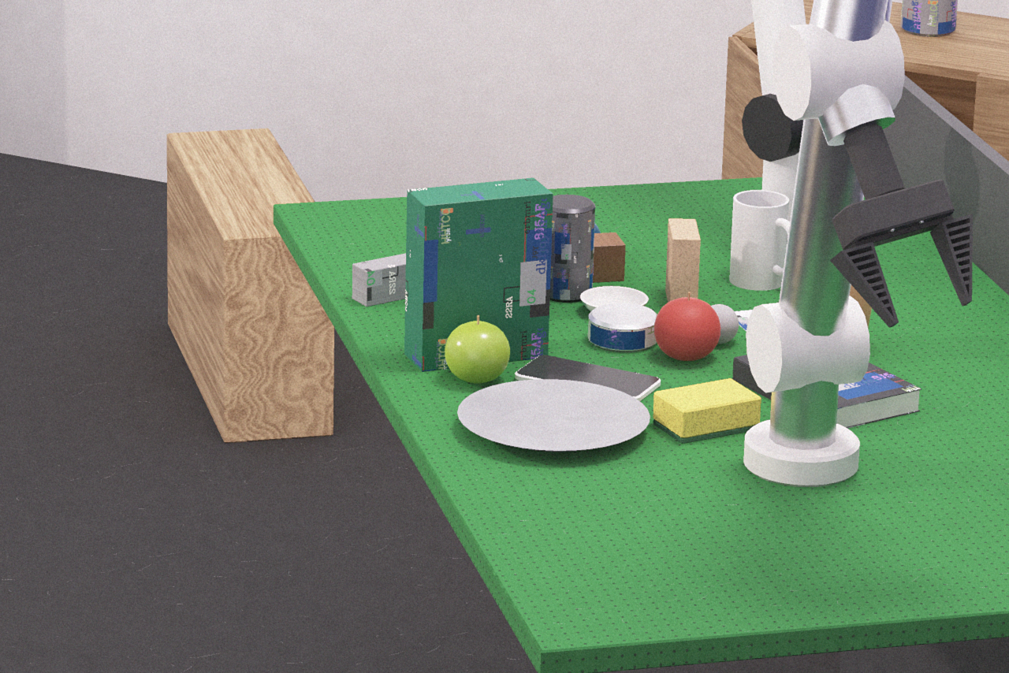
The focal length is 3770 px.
Input: Range to the can located at (622, 328)?
(A) 9.80m
(B) 4.50m
(C) 6.64m
Output: (B) 4.50m
Input: What's the camera's distance to the mug located at (758, 239)?
(A) 3.19m
(B) 4.71m
Output: (B) 4.71m
Input: Along the viewing direction, how far away is the box located at (478, 266)?
(A) 2.46m
(B) 4.41m
(C) 1.37m
Output: (B) 4.41m
